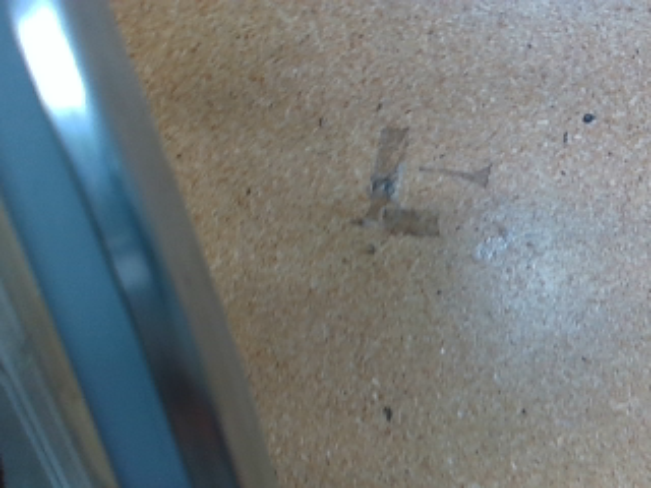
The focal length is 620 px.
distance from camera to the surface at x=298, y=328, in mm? Roughly 282 mm from the viewpoint.
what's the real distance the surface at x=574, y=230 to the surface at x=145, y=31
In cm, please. 19.3 cm
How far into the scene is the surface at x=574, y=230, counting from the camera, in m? Looks like 0.248 m.
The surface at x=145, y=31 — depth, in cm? It's 26.1 cm away.
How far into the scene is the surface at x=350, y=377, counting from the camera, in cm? It's about 28.3 cm away.
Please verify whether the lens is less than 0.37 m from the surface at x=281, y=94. Yes
